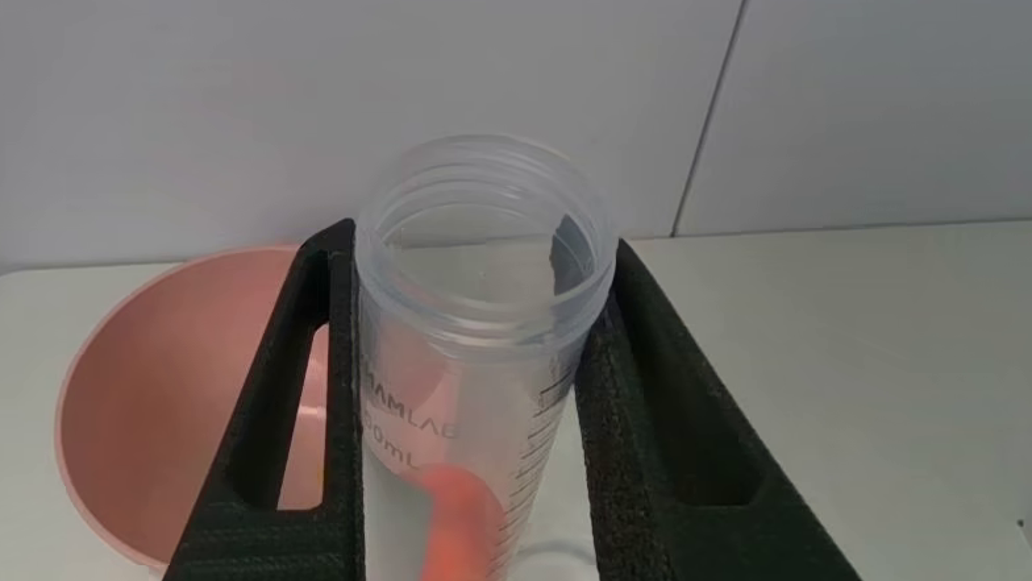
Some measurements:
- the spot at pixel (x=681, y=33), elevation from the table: 12.9 centimetres
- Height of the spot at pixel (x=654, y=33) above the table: 12.9 centimetres
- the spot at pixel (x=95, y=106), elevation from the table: 11.0 centimetres
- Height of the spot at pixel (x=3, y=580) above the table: 0.0 centimetres
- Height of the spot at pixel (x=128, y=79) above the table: 12.3 centimetres
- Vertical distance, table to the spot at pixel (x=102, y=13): 15.7 centimetres
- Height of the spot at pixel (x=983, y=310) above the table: 0.0 centimetres
